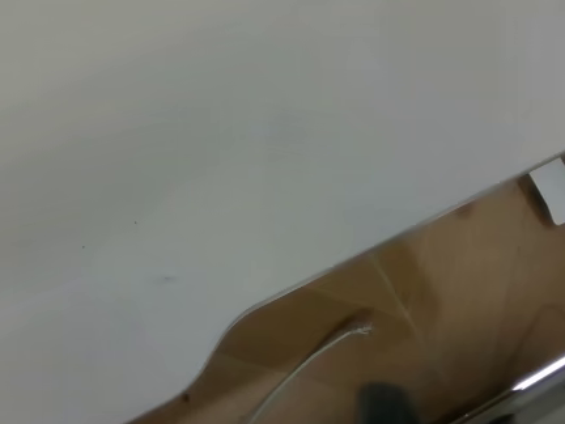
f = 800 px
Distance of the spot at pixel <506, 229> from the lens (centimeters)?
146.8
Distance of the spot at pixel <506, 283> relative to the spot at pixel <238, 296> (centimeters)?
107.8
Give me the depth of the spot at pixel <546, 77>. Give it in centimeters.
51.0
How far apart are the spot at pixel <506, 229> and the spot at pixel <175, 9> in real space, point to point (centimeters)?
109.0
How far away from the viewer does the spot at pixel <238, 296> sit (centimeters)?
45.5
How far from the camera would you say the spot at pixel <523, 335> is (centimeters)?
142.7
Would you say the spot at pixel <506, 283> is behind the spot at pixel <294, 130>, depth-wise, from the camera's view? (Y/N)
Y.
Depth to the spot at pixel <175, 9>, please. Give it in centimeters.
49.8
